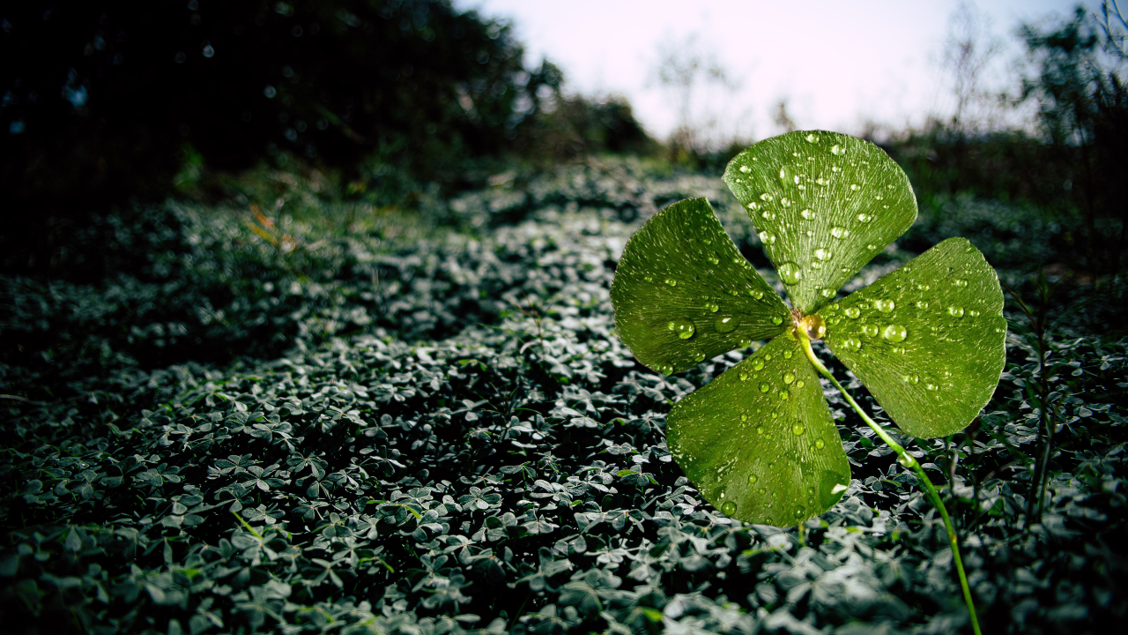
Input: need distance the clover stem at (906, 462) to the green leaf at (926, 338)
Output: 1.0 centimeters
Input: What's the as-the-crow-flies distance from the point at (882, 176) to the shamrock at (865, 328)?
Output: 1.3 centimeters
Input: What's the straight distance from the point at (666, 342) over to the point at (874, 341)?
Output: 1.7 centimeters
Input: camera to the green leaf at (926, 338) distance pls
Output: 4.8 centimeters
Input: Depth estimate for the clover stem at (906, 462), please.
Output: 4.6 centimeters
